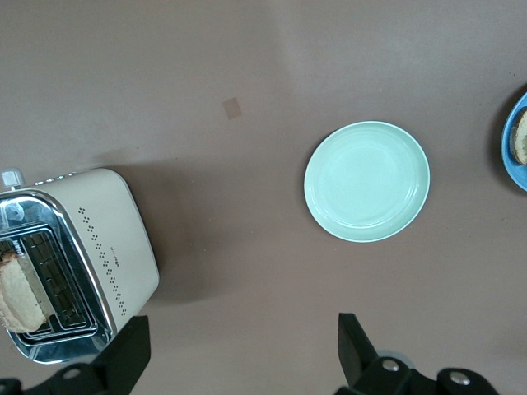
<question>How far away from the viewer does the bread slice seen at (x=20, y=296) sit?
(A) 24.6 inches (B) 6.3 inches (C) 9.9 inches (D) 15.6 inches</question>
<answer>(D) 15.6 inches</answer>
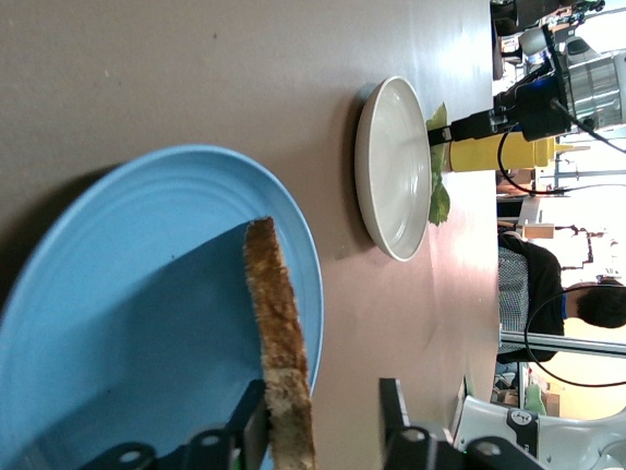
<question>How far away from the viewer does the slice sit?
(A) 6.2 inches (B) 3.5 inches (C) 10.8 inches</question>
<answer>(A) 6.2 inches</answer>
